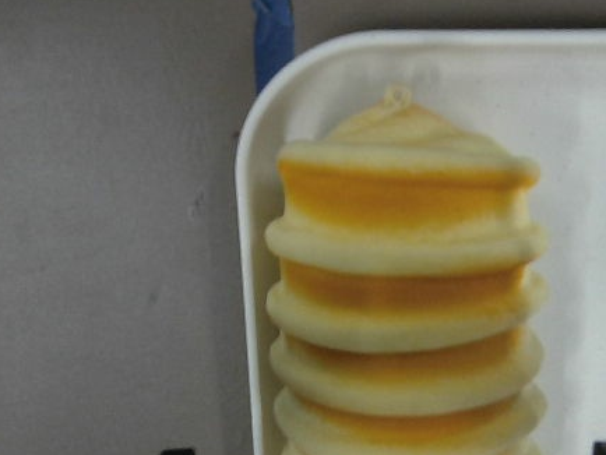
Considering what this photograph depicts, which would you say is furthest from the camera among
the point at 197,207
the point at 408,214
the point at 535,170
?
the point at 197,207

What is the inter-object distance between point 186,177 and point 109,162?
2.0 cm

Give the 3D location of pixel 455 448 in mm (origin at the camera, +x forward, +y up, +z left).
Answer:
(144, -50, -34)

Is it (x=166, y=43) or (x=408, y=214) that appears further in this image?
(x=166, y=43)

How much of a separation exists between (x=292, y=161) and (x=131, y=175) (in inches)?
2.14

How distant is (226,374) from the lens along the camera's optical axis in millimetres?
193

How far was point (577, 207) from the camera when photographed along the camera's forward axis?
0.166 metres

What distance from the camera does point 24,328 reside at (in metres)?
0.192

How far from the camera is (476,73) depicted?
0.514ft

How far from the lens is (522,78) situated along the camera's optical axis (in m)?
0.156

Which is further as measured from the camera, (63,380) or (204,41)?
(63,380)

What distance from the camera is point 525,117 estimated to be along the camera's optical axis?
0.159 metres

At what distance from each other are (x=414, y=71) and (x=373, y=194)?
42 mm

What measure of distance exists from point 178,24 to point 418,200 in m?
0.075

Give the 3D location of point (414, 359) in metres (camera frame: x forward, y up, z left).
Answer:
(0.139, -0.028, -0.024)

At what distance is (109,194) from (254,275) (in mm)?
45

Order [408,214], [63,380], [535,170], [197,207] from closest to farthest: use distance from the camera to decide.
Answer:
[408,214], [535,170], [197,207], [63,380]

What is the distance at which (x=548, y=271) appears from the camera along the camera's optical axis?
173 millimetres

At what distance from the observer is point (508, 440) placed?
0.484 feet

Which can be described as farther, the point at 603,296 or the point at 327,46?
the point at 603,296

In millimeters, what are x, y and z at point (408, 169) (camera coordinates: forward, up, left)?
(129, 12, -21)

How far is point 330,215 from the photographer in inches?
5.41
